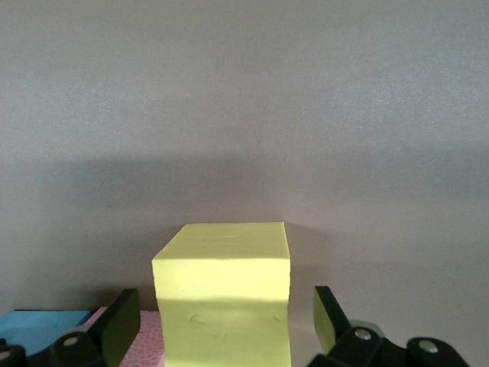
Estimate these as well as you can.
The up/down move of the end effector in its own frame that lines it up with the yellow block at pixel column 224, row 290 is 2cm up.
